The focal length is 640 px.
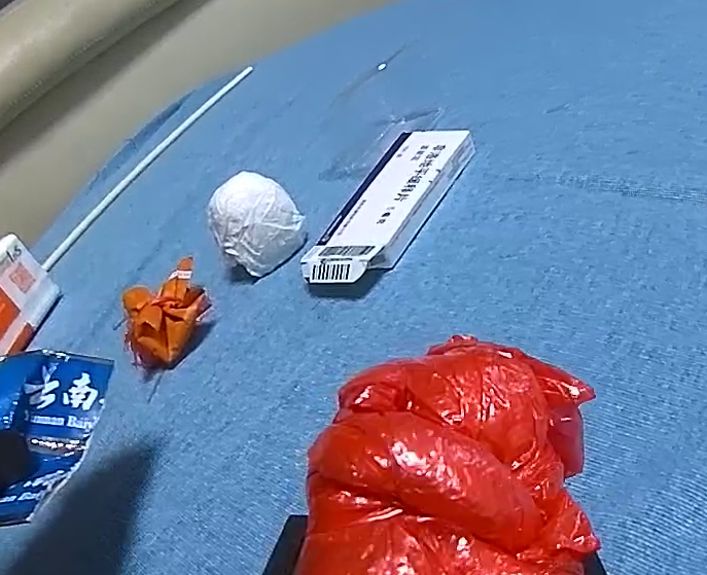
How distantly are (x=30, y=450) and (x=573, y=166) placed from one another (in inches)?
10.93

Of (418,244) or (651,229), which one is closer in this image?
(651,229)

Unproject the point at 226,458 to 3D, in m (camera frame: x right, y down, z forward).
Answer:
(-0.054, 0.070, 0.255)

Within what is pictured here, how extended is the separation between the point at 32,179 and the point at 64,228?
4.47 inches

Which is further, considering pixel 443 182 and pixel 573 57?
pixel 573 57

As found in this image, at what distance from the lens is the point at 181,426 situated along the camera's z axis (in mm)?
285

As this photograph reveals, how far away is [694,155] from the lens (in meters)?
0.272

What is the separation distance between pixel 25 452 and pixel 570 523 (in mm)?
181

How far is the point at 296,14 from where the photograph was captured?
2.800 feet

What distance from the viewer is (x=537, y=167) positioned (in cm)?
32.0

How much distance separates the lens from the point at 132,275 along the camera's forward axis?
1.462 feet

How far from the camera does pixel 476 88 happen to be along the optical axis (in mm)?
433

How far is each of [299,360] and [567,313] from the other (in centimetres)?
11.9

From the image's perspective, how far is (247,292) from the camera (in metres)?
0.350

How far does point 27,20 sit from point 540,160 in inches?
24.24

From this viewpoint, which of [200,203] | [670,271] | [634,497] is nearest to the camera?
[634,497]

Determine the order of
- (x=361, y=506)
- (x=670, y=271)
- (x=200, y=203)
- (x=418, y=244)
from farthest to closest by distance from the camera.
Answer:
(x=200, y=203) > (x=418, y=244) > (x=670, y=271) > (x=361, y=506)

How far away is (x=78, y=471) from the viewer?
11.68 inches

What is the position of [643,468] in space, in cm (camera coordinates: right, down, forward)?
(8.6, 5.3, 16.8)

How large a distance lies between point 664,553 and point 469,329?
0.404ft

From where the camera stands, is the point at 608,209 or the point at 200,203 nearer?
the point at 608,209

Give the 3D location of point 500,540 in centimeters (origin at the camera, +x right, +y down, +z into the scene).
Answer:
(2.2, 3.8, 8.9)

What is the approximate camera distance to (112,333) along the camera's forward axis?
393 millimetres
